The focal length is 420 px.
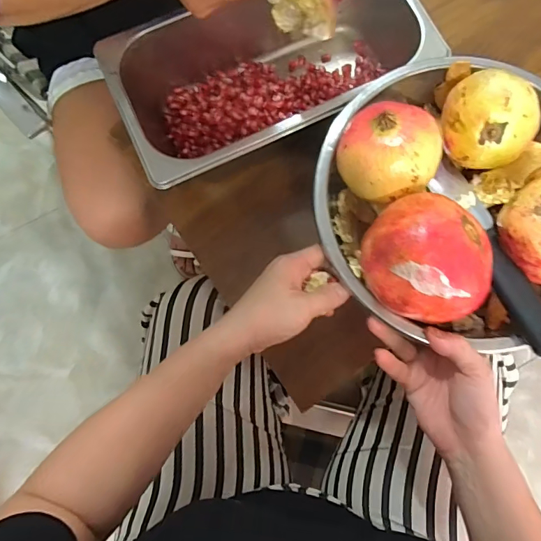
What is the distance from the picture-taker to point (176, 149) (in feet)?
1.583

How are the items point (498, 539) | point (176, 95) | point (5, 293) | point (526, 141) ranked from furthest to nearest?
point (5, 293) > point (176, 95) > point (526, 141) > point (498, 539)

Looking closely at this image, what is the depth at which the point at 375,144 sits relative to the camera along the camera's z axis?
0.338 meters

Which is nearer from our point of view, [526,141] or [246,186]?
[526,141]

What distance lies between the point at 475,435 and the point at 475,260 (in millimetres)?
134

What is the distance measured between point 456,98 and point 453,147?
4.4cm

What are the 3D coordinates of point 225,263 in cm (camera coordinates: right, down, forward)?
(-4.8, -0.9, 48.5)

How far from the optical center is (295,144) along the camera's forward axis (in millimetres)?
480

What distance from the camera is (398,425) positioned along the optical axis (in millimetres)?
460

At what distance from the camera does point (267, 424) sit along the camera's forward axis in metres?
0.515

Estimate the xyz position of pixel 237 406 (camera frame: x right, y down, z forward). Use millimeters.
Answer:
(-34, 151, 491)

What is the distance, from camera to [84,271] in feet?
3.160

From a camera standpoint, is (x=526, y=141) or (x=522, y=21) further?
(x=522, y=21)

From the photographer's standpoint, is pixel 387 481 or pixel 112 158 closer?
pixel 387 481

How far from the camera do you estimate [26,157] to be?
0.987 meters

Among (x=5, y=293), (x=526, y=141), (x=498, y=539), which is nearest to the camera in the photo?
(x=498, y=539)

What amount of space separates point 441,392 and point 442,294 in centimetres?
9.6

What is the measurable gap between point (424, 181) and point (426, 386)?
17.3cm

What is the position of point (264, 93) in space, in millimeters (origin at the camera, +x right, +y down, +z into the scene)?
(-5, -212, 495)

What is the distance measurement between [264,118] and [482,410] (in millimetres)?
369

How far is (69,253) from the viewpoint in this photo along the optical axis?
960 millimetres

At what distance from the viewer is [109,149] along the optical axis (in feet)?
1.710

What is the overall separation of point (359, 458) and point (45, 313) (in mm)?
815
